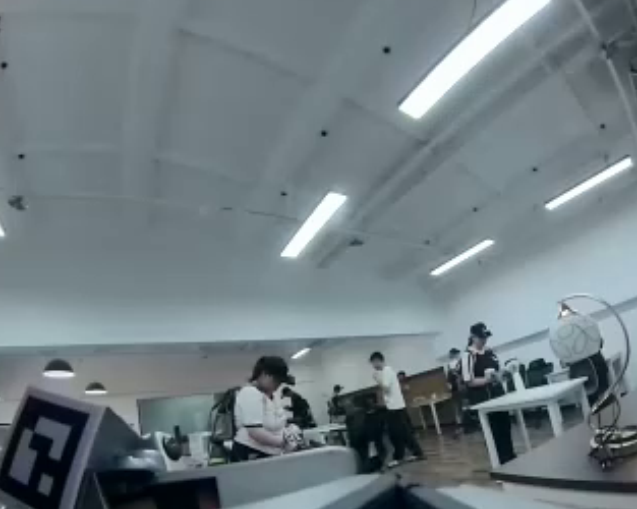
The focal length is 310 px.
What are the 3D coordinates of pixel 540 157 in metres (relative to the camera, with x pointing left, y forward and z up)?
(-2.657, 3.203, 1.351)

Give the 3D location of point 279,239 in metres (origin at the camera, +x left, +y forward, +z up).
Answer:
(0.570, 4.680, 0.228)

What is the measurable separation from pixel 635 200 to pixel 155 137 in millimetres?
6193

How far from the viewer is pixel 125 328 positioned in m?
3.560

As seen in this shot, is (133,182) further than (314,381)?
No

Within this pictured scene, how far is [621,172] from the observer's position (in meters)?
3.026

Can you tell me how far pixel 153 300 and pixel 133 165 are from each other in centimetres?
161.8

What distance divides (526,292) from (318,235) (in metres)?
3.666

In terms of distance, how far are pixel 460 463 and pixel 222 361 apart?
5838mm

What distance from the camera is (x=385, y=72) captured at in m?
2.591

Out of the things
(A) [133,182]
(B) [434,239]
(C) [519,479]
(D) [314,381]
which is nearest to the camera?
(C) [519,479]

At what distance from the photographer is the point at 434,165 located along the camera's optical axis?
3.244 m

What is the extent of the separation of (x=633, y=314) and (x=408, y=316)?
153.85 inches

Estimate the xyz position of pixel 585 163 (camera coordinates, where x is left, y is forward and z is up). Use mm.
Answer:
(-3419, 3151, 1423)

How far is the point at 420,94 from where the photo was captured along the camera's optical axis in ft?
6.169

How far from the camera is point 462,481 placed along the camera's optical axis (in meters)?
2.220

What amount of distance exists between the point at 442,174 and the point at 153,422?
7.980 metres

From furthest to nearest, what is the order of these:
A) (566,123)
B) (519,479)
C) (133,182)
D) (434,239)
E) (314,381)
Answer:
1. (314,381)
2. (434,239)
3. (133,182)
4. (566,123)
5. (519,479)

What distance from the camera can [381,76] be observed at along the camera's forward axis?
2626 mm

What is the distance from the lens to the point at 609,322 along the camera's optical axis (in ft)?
10.526

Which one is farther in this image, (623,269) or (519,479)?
(623,269)

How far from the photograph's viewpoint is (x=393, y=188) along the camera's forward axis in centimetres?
374.6
